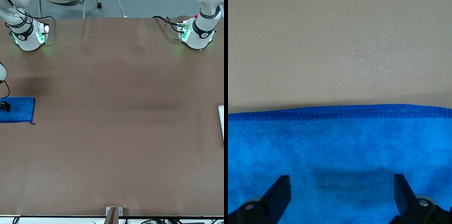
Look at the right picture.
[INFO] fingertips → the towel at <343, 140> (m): 0.038
